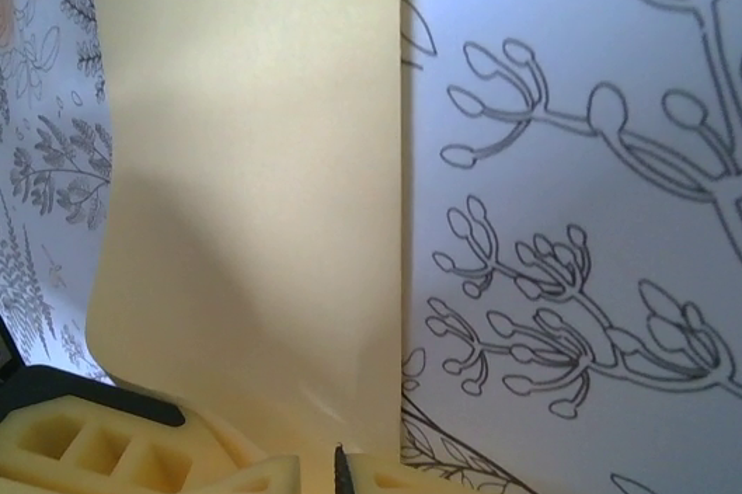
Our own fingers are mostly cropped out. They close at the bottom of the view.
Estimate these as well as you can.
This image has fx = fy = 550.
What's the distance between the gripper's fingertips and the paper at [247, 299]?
~41 millimeters
